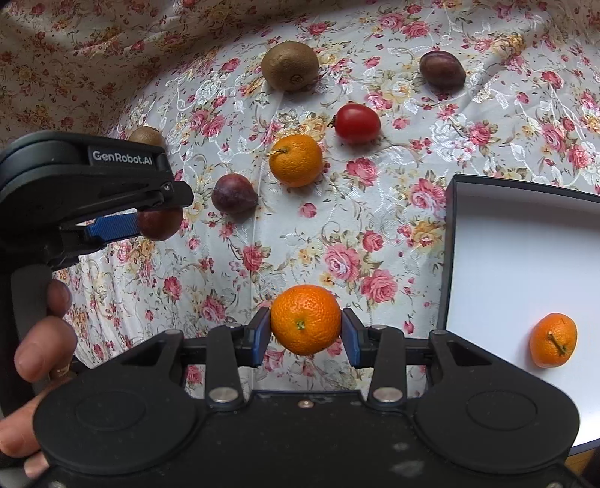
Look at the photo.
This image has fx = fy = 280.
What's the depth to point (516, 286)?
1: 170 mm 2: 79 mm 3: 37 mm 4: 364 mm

1: 170 mm

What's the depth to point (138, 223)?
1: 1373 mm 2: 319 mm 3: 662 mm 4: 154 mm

4: 154 mm

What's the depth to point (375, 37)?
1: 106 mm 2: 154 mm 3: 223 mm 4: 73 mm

3: 223 mm

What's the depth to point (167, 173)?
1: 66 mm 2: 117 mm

2: 117 mm

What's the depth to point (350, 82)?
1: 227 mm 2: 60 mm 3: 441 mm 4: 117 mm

1: 227 mm

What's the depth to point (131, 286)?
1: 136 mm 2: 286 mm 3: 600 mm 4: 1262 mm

2: 286 mm

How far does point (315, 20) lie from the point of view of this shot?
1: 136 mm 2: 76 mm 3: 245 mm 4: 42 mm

3: 245 mm

